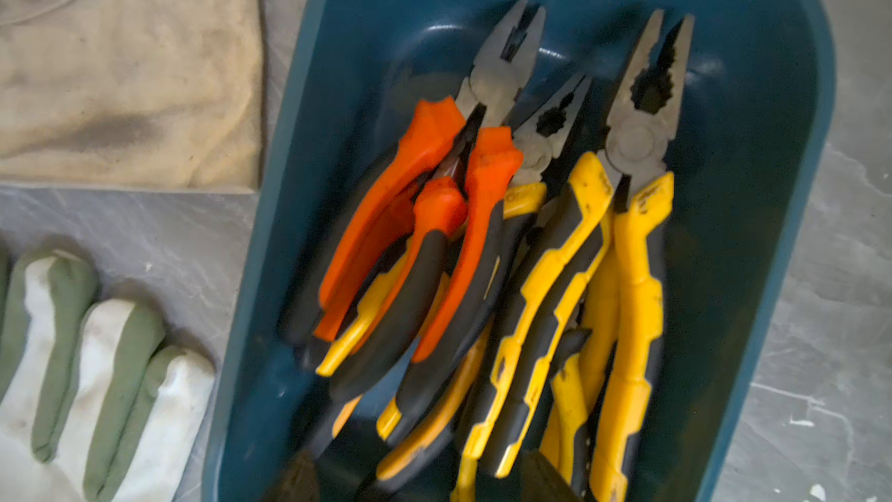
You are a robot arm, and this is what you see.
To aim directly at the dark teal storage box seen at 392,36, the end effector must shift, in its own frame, up.
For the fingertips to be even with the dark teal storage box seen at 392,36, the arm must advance 5 inches.
